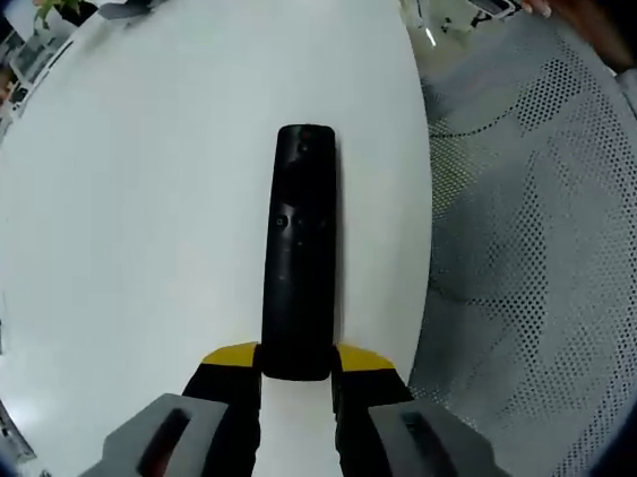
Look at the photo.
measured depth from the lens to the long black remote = 4 inches
